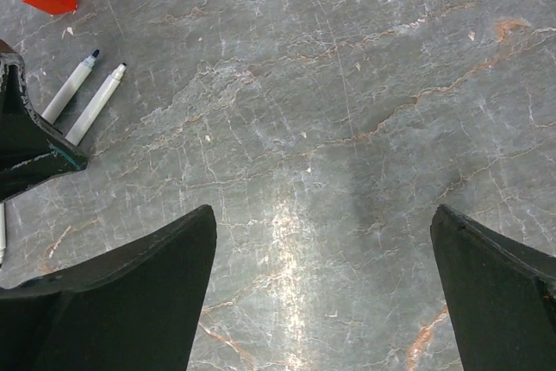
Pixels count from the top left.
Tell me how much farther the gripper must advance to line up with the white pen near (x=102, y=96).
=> 0.14 m.
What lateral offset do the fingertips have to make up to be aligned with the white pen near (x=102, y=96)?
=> Left: 0.17 m.
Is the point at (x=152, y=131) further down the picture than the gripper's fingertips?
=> No.
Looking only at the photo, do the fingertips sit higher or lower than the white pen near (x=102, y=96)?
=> Lower.
